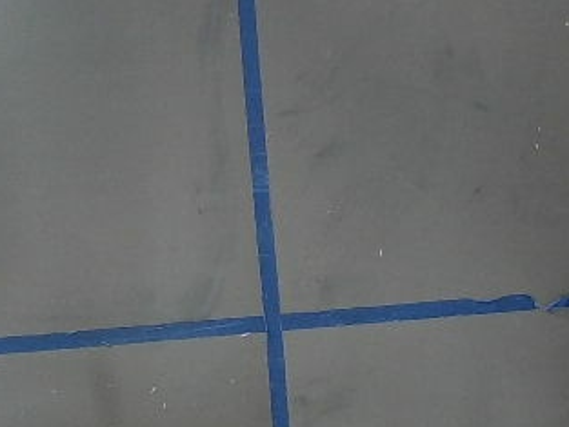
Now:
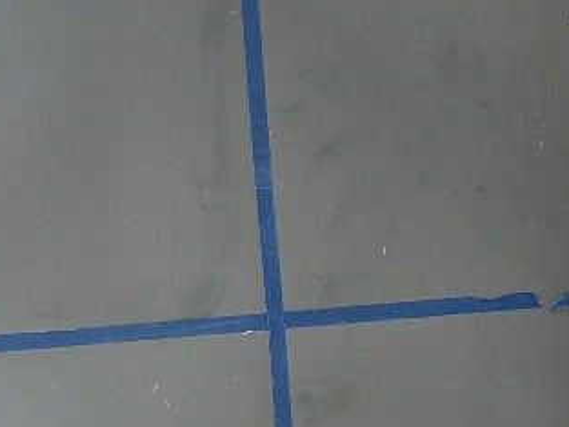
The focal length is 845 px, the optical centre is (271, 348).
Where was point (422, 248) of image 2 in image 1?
[419, 250]
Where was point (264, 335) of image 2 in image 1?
[261, 337]
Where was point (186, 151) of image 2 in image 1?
[183, 154]
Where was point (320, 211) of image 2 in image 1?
[317, 214]
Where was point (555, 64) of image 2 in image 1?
[551, 67]
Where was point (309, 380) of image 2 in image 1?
[307, 382]
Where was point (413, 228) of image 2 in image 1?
[410, 230]
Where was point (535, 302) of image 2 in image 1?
[531, 304]
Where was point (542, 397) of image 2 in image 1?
[539, 398]
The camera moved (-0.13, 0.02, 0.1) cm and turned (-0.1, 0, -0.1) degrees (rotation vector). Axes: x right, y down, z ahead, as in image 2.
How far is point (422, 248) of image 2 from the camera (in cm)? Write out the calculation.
Match in image 1: (419, 250)
Lens distortion: small
Corrected for the turn = (419, 250) rotated by (0.1, 0, 0.1) degrees = (419, 249)
Shift in x = 419 − 422 = -3 px, too small to triangulate
Estimated depth ≈ 49.1 cm
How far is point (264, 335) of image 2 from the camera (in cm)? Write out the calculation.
Match in image 1: (261, 337)
Lens distortion: small
Corrected for the turn = (261, 337) rotated by (0.1, 0, 0.1) degrees = (261, 336)
Shift in x = 261 − 264 = -3 px, too small to triangulate
Estimated depth ≈ 49.3 cm
